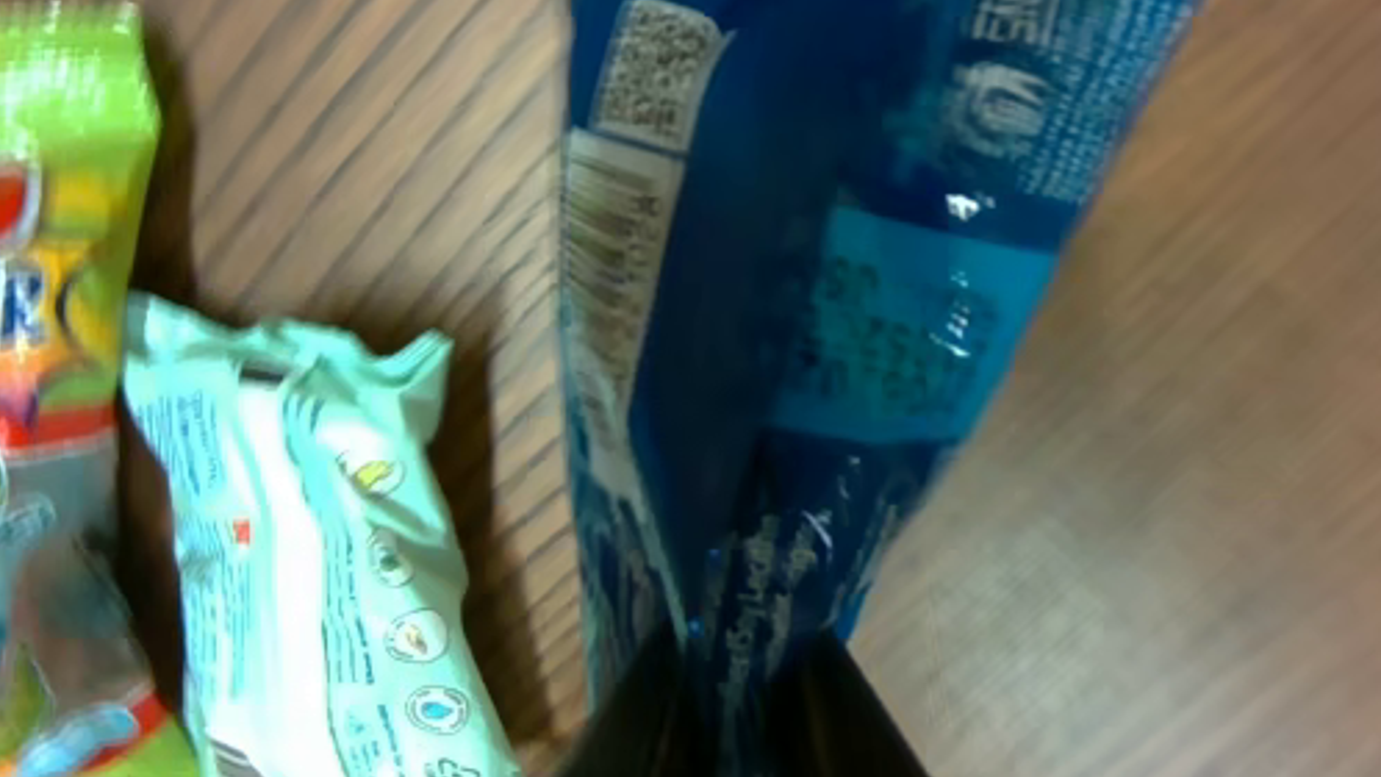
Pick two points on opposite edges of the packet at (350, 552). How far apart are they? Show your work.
Actual size ≈ 5.7 cm
Edge pixels: (182, 580), (450, 536)
Size in pixels = √((450 - 182)² + (580 - 536)²) = 272 px
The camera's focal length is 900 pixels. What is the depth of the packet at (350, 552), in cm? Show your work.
Distance = focal length × actual size / size in pixels = 900 × 5.7 / 272 = 18.9 cm
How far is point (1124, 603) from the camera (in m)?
0.215
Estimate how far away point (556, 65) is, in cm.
19.2
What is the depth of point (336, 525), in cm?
17.5
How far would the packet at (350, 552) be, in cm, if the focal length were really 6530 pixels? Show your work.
Distance = focal length × actual size / size in pixels = 6530 × 5.7 / 272 = 136.8 cm
